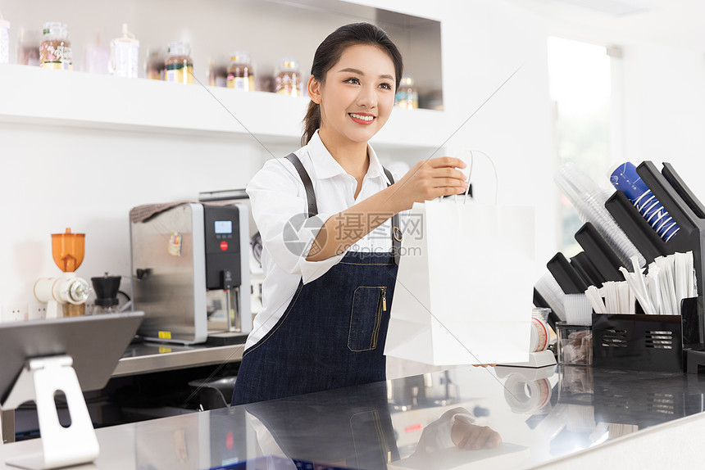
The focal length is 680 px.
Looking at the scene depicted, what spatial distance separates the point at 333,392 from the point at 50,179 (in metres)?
1.78

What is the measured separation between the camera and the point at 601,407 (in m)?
1.07

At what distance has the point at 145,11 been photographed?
275 cm

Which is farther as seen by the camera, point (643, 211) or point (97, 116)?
point (97, 116)

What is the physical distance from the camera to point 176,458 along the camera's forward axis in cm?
85

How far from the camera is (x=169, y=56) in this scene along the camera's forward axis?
268cm

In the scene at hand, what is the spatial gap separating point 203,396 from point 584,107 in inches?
138

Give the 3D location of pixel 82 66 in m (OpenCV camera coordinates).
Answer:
(-1.02, -0.64, 2.60)

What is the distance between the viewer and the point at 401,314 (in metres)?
1.17

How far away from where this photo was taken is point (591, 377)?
1.35 metres

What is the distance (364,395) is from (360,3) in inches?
85.2

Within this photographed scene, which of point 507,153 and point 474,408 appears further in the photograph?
point 507,153

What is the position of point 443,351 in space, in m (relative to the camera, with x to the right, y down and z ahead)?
(0.15, 0.19, 1.11)

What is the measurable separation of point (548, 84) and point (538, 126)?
0.93 ft

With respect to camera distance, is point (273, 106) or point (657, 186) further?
point (273, 106)

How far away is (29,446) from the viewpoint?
3.12ft

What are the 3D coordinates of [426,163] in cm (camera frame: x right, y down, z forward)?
(12, -12, 112)

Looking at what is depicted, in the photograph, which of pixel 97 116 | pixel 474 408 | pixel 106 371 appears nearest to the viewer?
pixel 106 371

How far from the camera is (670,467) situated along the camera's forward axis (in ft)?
3.15

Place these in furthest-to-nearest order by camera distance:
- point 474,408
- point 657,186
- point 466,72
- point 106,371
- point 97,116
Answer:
point 466,72 → point 97,116 → point 657,186 → point 474,408 → point 106,371

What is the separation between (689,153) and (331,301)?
419cm

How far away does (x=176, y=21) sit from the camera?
9.27 feet

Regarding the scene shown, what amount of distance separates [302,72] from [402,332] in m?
2.24
